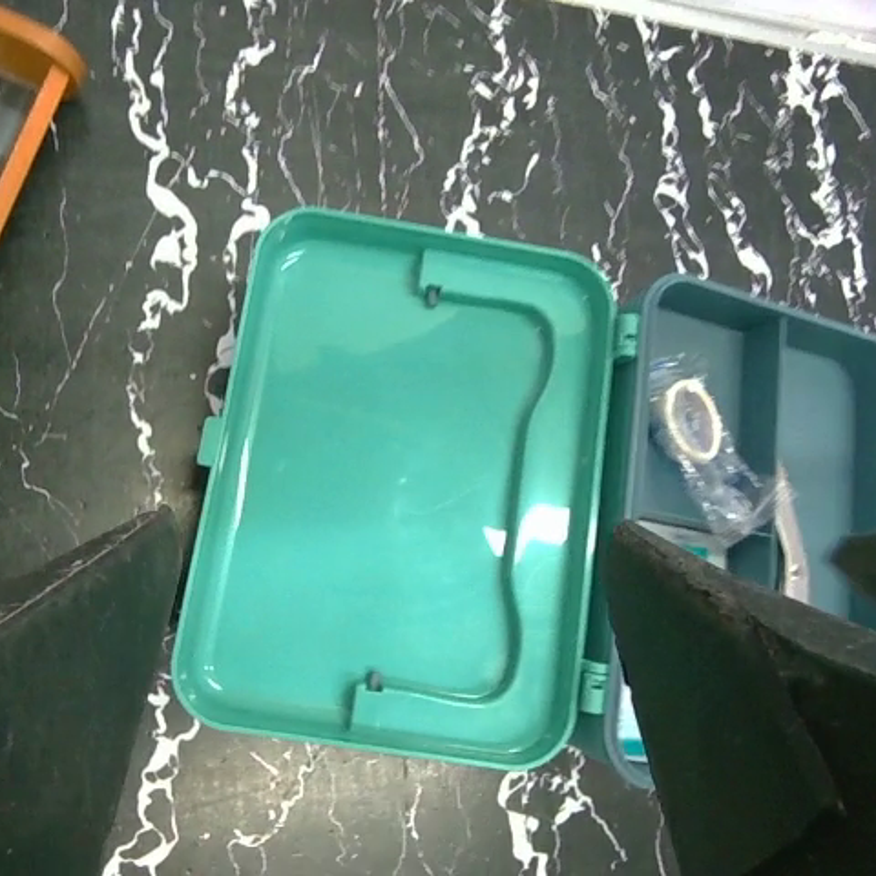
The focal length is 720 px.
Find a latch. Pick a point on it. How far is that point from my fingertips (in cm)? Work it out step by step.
Where the fingertips would meet: pixel (387, 534), depth ≈ 14.9 cm
Latch: pixel (594, 674), depth ≈ 27.4 cm
Forward = object depth − fingertip depth = 27.4 − 14.9 = 12.5 cm
Right of the fingertips ≈ 7.8 cm
Down from the fingertips ≈ 7.0 cm
Straight-line distance = √(forward² + right² + down²) = √(12.5² + 7.8² + 7.0²) = 16.3 cm
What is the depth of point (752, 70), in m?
0.523
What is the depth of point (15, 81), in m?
0.358
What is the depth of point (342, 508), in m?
0.307
